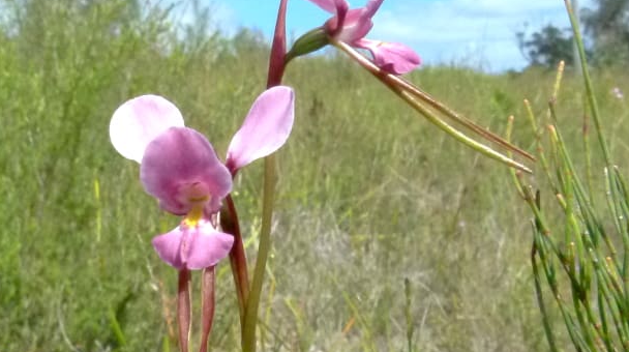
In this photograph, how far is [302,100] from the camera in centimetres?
428

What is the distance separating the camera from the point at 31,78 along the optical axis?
2341 mm

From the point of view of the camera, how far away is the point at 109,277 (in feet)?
6.48

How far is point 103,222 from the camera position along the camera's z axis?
2.15 metres

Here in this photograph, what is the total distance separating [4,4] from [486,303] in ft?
6.78

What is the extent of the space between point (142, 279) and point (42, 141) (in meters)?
0.50

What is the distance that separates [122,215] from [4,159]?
14.1 inches

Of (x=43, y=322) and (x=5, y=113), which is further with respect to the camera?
(x=5, y=113)

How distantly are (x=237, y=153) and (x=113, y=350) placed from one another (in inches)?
54.5

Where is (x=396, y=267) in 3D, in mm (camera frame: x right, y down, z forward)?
(252, 282, 2615)

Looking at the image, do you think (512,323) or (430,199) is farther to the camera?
(430,199)

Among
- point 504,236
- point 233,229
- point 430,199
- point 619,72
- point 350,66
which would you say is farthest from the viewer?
point 619,72

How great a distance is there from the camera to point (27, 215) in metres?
1.99

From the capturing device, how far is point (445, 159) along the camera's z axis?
3808 mm

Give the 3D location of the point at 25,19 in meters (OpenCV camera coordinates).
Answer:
(-1.08, -0.59, 3.06)

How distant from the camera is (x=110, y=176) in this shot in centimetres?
240

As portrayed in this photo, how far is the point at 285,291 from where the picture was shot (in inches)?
88.3

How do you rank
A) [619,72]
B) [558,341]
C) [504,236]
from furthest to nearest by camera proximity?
[619,72] > [504,236] > [558,341]

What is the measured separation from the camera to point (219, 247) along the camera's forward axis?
60cm

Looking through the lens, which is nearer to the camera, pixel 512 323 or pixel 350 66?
pixel 512 323

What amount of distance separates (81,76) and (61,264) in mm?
564

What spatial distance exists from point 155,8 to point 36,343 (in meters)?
1.44

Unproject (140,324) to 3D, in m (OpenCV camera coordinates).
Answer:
(-0.40, 0.34, 1.91)
